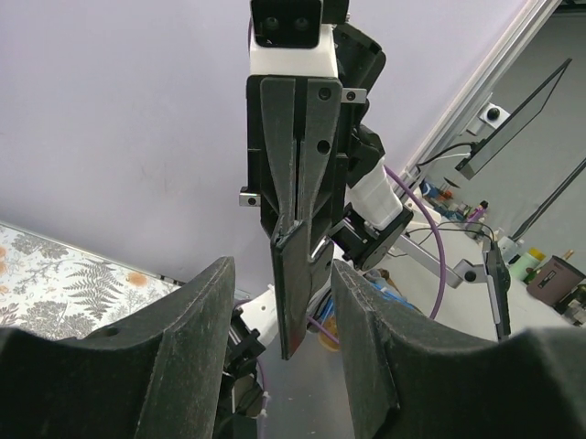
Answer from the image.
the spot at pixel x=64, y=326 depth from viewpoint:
56.1 cm
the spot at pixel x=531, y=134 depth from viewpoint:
266.0 cm
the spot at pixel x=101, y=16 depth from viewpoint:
57.4 cm
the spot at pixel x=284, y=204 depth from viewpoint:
21.0 cm
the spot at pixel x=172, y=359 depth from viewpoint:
7.2 cm
